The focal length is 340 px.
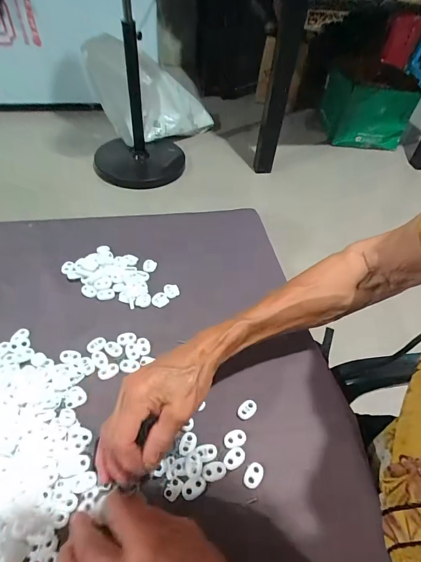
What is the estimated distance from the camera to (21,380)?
1.165ft

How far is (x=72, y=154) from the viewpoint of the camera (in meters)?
1.607

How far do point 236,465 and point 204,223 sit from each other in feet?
1.209

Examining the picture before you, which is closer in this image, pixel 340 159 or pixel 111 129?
pixel 111 129

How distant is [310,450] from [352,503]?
54 millimetres

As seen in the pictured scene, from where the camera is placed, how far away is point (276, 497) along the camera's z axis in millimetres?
311

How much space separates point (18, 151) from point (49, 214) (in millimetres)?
365

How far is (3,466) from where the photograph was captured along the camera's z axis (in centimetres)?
30.1

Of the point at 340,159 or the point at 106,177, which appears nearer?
the point at 106,177

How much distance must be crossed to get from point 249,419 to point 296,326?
107mm

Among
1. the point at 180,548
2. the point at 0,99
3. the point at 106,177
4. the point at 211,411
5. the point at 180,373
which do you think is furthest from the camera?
the point at 0,99

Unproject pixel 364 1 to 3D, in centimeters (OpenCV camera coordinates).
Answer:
(49.8, -90.6, 110.9)

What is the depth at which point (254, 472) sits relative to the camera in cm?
32.0

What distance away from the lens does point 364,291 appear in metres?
0.359

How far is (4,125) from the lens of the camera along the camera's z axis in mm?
1468

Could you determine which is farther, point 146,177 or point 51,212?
point 51,212

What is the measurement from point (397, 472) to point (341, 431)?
0.071 meters

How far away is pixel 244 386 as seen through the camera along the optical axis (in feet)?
1.232

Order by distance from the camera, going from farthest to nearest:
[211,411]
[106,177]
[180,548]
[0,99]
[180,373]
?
[0,99], [106,177], [211,411], [180,373], [180,548]

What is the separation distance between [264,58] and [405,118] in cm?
83.5

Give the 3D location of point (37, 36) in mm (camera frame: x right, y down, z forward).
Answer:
(-716, -1011, 1416)

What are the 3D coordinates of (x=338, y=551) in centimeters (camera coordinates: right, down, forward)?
(10.9, 23.0, 29.1)

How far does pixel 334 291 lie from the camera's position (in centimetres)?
34.8
